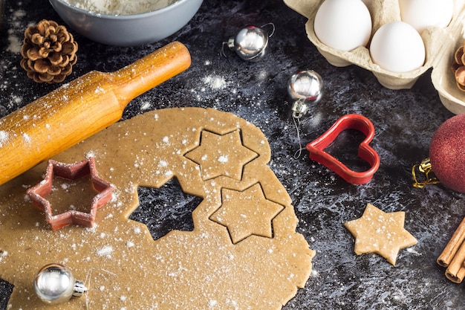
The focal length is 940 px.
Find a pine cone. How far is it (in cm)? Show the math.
Pixel: (48, 52)
Opposite edges: (46, 20), (50, 82)
Span in the image = sqrt((50 - 46)**2 + (82 - 20)**2) = 62 px
Actual span ~ 5.1 cm
Depth = focal length * actual span / span in the image = 940 * 5.1 / 62 = 77.3 cm
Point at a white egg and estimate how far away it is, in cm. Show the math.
Pixel: (397, 47)
Opposite edges: (372, 38), (424, 58)
Span in the image = sqrt((424 - 372)**2 + (58 - 38)**2) = 56 px
Actual span ~ 4.5 cm
Depth = focal length * actual span / span in the image = 940 * 4.5 / 56 = 75.5 cm
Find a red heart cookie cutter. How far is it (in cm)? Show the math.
Pixel: (362, 150)
Opposite edges: (324, 132), (376, 170)
Span in the image = sqrt((376 - 324)**2 + (170 - 132)**2) = 64 px
Actual span ~ 5.1 cm
Depth = focal length * actual span / span in the image = 940 * 5.1 / 64 = 74.9 cm
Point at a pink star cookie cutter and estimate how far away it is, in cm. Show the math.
Pixel: (70, 175)
Opposite edges: (33, 202), (113, 184)
Span in the image = sqrt((113 - 33)**2 + (202 - 184)**2) = 82 px
Actual span ~ 6.2 cm
Depth = focal length * actual span / span in the image = 940 * 6.2 / 82 = 71.1 cm
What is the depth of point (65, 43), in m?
0.76
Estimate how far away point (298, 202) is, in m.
0.73
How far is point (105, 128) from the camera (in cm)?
75.1
